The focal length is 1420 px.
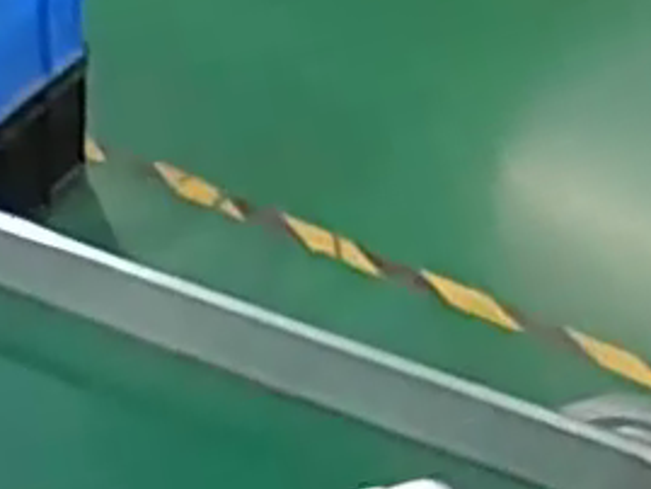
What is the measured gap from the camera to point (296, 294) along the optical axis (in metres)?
2.11

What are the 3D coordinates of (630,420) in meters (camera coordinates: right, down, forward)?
(0.149, 0.086, 0.697)

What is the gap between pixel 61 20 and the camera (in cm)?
201.6

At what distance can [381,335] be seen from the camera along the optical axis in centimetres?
205.1

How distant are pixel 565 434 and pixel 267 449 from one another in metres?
0.14

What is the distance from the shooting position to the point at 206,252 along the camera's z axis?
2.15 m

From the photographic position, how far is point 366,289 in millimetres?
2126

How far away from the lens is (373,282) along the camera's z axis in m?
2.15

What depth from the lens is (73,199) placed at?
2279 millimetres

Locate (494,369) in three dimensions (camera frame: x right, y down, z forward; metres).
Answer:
(0.239, 0.176, 2.010)

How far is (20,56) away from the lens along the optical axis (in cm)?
195.8

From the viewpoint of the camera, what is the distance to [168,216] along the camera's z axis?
2.23 metres

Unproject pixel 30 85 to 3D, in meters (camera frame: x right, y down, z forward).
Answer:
(-0.417, -0.223, 2.012)
